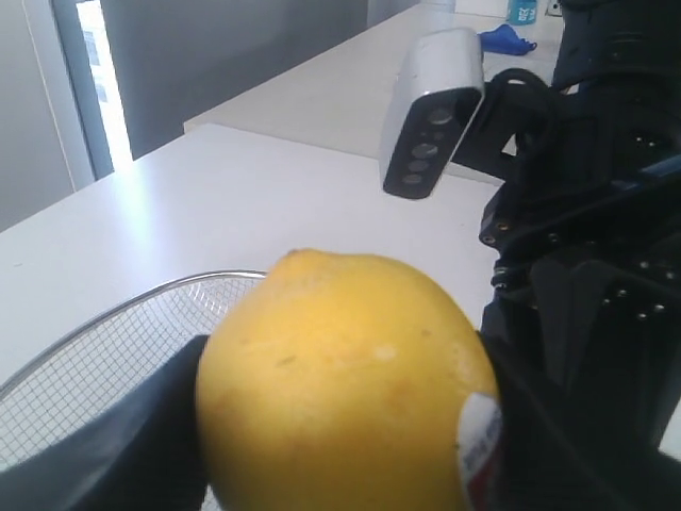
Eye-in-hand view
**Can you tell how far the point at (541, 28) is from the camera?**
154.1 cm.

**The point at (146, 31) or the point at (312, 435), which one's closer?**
The point at (312, 435).

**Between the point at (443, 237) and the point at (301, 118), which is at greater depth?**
The point at (301, 118).

